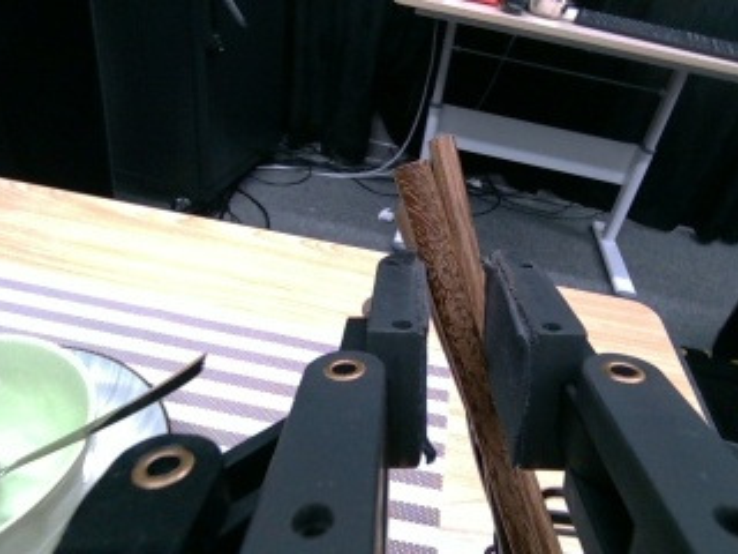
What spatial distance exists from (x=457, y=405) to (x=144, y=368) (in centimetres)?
21.5

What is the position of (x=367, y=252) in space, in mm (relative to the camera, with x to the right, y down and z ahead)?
(0, -24, 490)

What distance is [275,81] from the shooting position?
6.125 feet

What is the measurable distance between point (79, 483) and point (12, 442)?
69 millimetres

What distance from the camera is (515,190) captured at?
6.875ft

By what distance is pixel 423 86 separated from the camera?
192.0 centimetres

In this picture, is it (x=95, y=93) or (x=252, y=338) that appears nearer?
(x=252, y=338)

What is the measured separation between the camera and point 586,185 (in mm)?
2008

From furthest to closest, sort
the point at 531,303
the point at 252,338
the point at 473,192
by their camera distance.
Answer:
the point at 473,192 > the point at 252,338 > the point at 531,303

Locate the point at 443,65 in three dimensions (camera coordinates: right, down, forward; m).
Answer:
(0.244, -0.683, 1.601)

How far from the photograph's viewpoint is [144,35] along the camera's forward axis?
4.376ft

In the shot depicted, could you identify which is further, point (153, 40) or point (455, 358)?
point (153, 40)

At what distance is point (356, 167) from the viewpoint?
209.9 centimetres

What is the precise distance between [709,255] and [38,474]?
87.43 inches

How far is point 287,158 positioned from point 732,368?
1.708 m

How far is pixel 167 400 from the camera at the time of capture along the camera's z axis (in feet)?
1.078

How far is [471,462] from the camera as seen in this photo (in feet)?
1.020

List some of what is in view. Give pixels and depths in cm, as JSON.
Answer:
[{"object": "metal spoon", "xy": [100, 421], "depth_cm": 21.9}]
